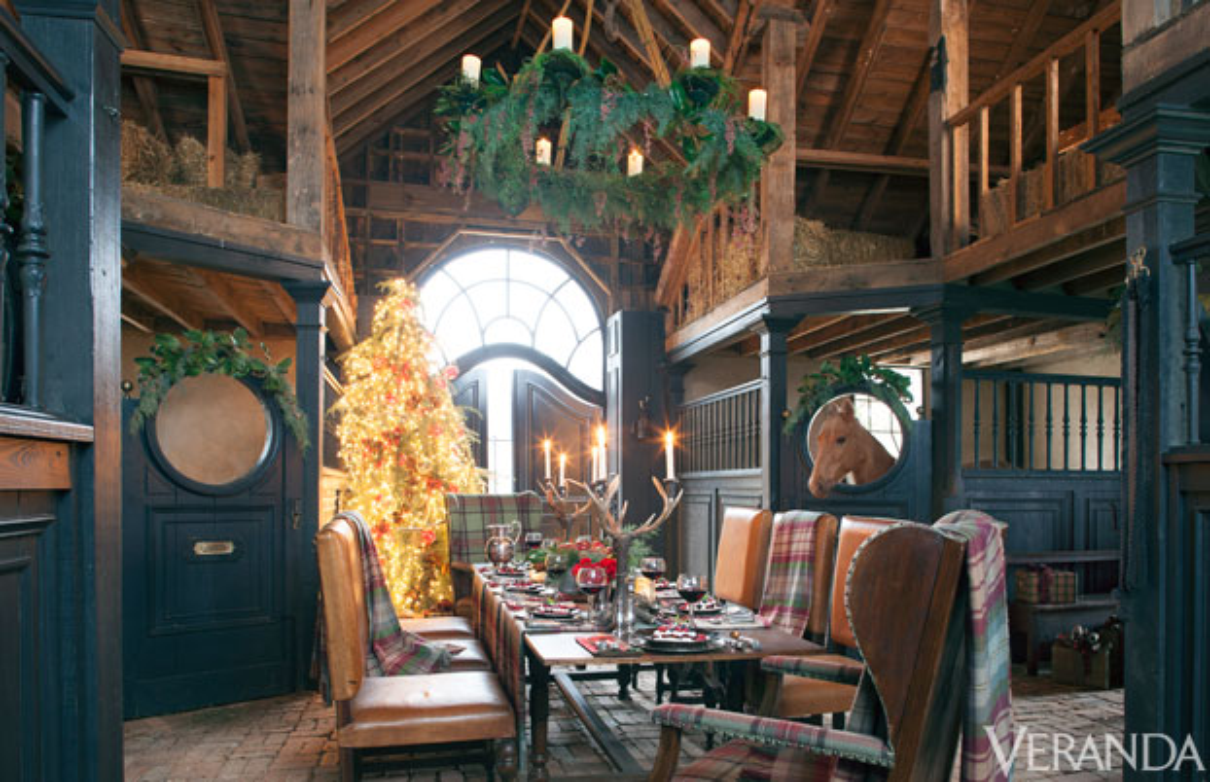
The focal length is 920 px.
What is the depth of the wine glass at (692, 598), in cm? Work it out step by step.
Endpoints: (686, 575), (696, 627)
Real span ≈ 18.6 cm
Span in pixels = √((696 - 686)² + (627 - 575)²) = 53 px
Depth = focal length · real span / span in pixels = 920 · 18.6 / 53 = 322.9 cm
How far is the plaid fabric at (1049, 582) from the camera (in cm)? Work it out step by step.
Endpoints: (1013, 585), (1077, 585)
Real span ≈ 41.7 cm
Span in pixels = 1077 - 1013 = 64 px
Depth = focal length · real span / span in pixels = 920 · 41.7 / 64 = 599.4 cm
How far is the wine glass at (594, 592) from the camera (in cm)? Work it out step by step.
Endpoints: (577, 566), (602, 611)
Real span ≈ 17.0 cm
Span in pixels = √((602 - 577)² + (611 - 566)²) = 51 px
Depth = focal length · real span / span in pixels = 920 · 17.0 / 51 = 306.7 cm
